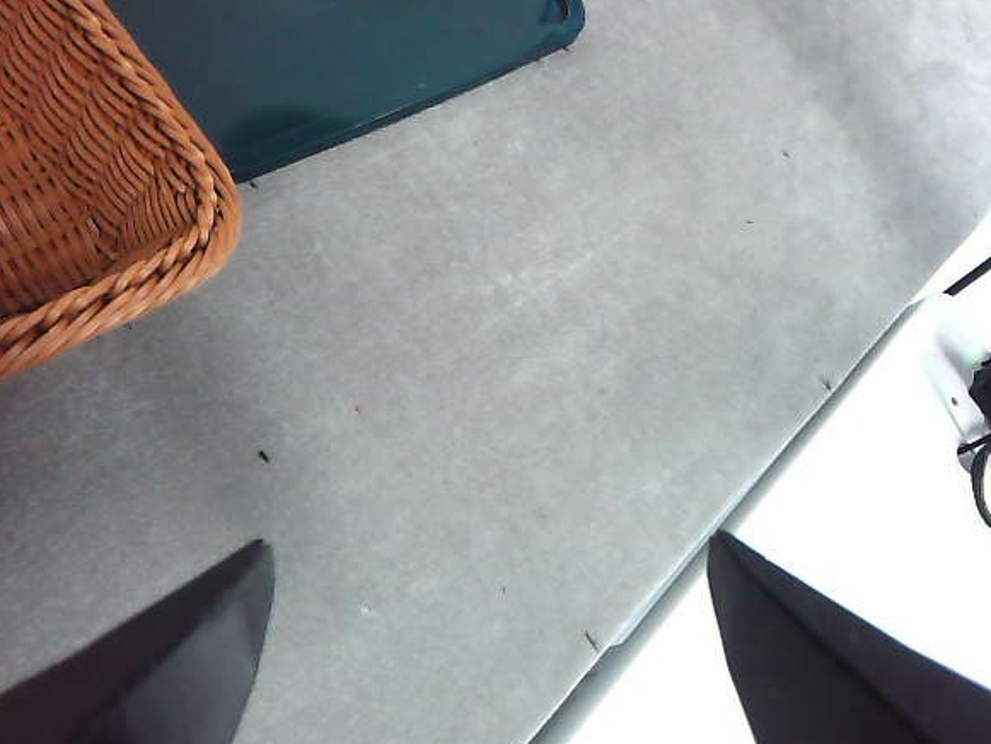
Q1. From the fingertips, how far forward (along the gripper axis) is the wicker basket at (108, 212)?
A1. 191 millimetres

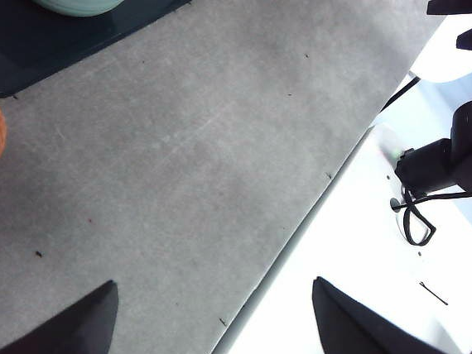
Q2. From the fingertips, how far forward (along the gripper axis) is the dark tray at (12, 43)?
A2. 216 millimetres

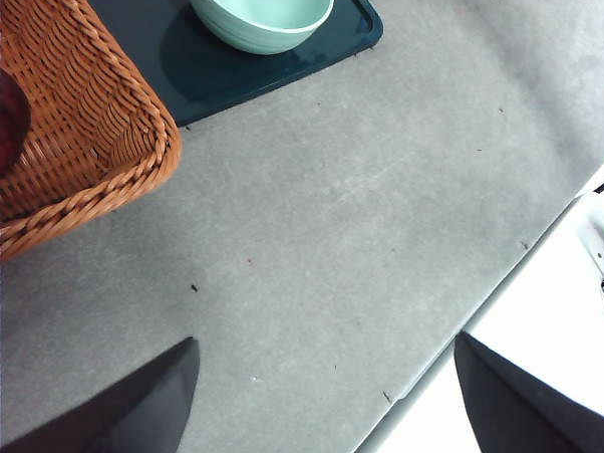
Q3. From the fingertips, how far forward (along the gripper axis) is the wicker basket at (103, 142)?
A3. 190 millimetres

